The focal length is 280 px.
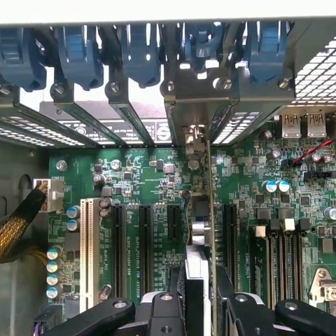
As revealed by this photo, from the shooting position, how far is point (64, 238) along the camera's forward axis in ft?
0.681

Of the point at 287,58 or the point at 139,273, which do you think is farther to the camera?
the point at 139,273

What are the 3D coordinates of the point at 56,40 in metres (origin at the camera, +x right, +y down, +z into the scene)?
(-0.036, -0.041, 0.089)

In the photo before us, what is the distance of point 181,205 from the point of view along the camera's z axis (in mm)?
206

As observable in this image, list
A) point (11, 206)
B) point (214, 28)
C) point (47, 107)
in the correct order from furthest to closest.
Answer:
point (11, 206) > point (47, 107) > point (214, 28)

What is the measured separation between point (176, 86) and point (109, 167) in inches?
4.91

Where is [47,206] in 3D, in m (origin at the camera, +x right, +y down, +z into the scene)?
(-0.081, 0.026, 0.188)

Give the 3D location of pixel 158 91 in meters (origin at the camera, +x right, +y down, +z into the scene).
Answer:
(-0.003, -0.028, 0.102)

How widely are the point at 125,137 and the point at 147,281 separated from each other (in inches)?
4.21

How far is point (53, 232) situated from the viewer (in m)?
0.209

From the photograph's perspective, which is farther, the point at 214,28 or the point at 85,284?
the point at 85,284

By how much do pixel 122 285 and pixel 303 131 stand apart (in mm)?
173

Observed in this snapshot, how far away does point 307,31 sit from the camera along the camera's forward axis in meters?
0.085

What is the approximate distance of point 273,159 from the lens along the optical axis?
8.09 inches

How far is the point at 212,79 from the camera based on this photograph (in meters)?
0.099

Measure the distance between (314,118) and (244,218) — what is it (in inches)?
3.45

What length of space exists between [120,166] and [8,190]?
0.076m

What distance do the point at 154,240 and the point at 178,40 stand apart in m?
0.149

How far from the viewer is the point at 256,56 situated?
8.6 centimetres

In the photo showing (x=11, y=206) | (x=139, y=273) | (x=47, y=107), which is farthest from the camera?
(x=139, y=273)

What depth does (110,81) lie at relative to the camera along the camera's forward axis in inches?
3.95

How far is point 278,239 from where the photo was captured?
197mm

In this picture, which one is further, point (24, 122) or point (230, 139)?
point (230, 139)
